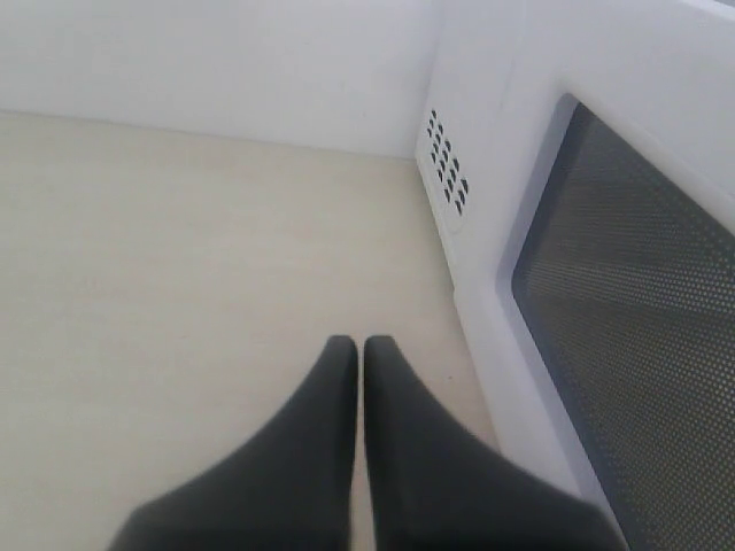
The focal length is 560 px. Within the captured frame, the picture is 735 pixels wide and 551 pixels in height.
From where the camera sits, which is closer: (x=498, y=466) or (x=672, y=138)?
(x=498, y=466)

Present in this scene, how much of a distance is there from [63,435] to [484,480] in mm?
312

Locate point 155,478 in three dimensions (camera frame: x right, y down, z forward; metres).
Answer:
(-0.109, 0.118, 0.296)

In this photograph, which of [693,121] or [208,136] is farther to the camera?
[208,136]

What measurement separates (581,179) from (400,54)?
36.8cm

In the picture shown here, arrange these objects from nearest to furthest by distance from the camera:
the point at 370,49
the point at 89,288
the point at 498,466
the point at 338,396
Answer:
the point at 498,466, the point at 338,396, the point at 89,288, the point at 370,49

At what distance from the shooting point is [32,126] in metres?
0.61

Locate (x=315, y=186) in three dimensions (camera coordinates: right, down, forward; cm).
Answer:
(-5.3, -6.7, 59.8)

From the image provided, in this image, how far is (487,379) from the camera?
376 mm

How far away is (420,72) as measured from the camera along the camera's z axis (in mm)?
618

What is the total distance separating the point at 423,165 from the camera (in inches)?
24.25

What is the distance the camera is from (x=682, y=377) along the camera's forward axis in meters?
0.21

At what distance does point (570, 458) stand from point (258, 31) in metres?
0.49

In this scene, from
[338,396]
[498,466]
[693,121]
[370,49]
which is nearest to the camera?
[498,466]

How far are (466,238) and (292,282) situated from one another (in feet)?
0.47

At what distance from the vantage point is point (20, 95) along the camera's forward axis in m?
0.60

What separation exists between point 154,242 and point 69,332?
0.12 metres

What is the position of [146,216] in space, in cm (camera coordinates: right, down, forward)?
(-19.3, -3.0, 50.0)

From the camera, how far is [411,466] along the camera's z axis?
0.07 m

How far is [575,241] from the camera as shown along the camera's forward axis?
287mm

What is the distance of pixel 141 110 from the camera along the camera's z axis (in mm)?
623

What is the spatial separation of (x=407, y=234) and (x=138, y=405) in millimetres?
292

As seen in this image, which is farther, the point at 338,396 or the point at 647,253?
the point at 647,253
